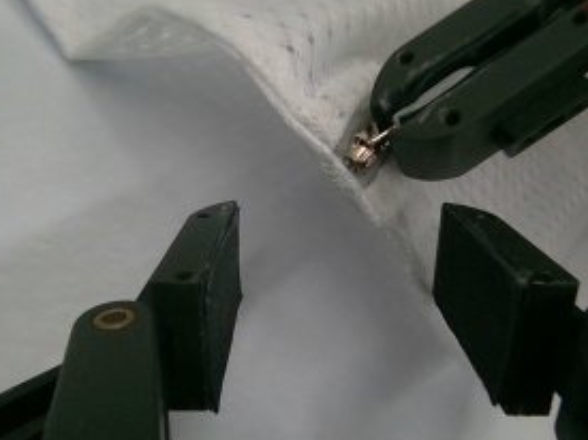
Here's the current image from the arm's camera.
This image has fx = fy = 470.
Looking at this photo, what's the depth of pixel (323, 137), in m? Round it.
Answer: about 0.10 metres
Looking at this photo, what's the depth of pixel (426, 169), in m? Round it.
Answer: about 0.09 metres
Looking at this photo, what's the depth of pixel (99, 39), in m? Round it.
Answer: about 0.14 metres
